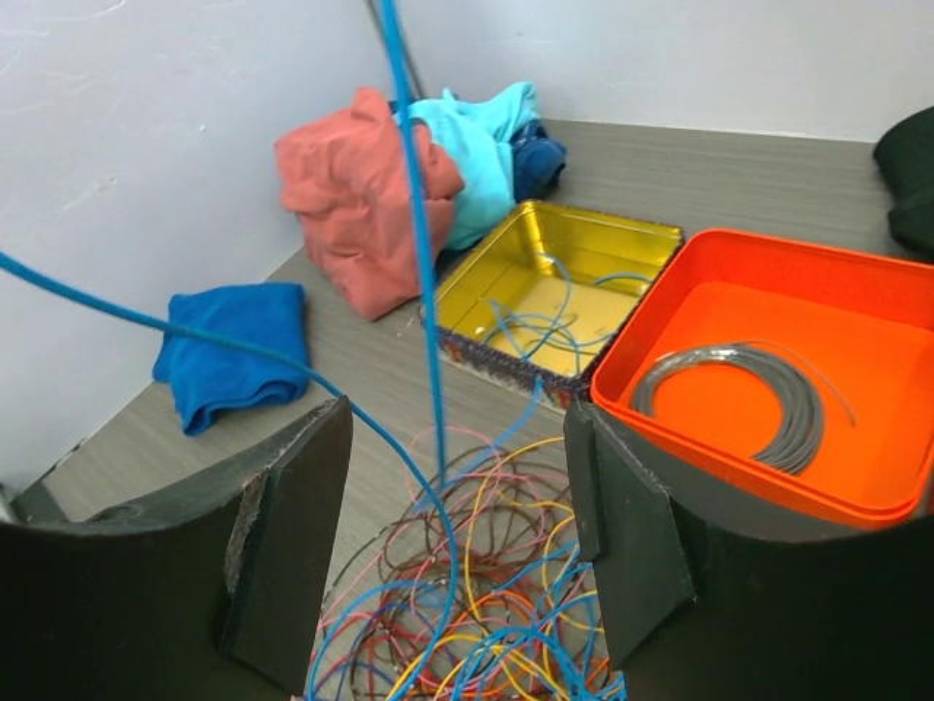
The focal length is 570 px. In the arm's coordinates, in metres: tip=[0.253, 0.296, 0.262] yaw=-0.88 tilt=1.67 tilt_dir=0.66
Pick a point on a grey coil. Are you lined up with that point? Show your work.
Grey coil: at (793, 449)
Going straight down, the gripper lands at: (603, 685)
Gap right in the image ≈ 0.140 m
Gap up in the image ≈ 0.121 m
Image right, in the arm's axes = (cos(yaw), sin(yaw)) = (cos(-0.88), sin(-0.88)) = (0.637, -0.771)
Image up, in the arm's axes = (-sin(yaw), cos(yaw)) = (0.771, 0.637)
Move = gap right × image right + gap up × image up = 0.140 × (0.637, -0.771) + 0.121 × (0.771, 0.637) = (0.182, -0.031) m
Target = tip + move = (0.253, 0.296) + (0.182, -0.031) = (0.435, 0.265) m
Distance to move = √(0.182² + (-0.031)²) = 0.185 m
Lined up (within 0.02 m)? 0.185 ≥ 0.02, so no
